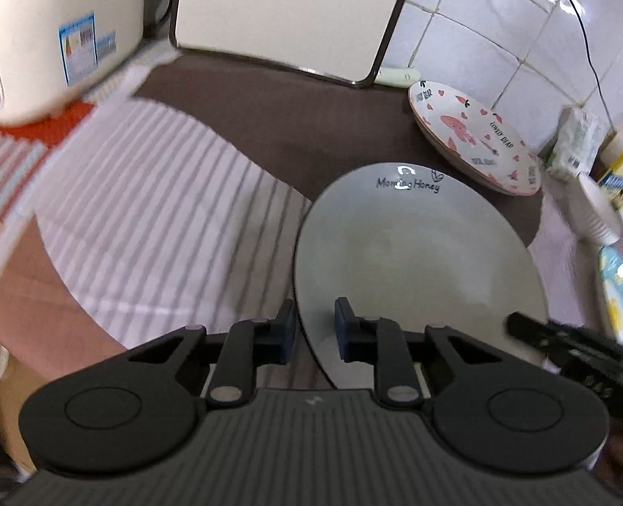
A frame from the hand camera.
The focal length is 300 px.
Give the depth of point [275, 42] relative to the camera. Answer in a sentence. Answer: Point [275, 42] sits about 11.6 inches away.
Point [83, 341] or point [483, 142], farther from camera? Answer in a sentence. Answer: It would be point [483, 142].
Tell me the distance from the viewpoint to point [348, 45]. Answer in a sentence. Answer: That's 11.4 inches.
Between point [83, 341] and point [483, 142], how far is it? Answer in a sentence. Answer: The distance is about 18.1 inches.
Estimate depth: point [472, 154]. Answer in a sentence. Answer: Point [472, 154] sits about 12.2 inches away.
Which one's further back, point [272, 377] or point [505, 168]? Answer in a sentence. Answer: Point [505, 168] is further.
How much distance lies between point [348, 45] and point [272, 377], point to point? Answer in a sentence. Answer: My estimate is 13.5 inches.
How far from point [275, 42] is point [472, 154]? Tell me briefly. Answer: Estimated: 10.7 inches.
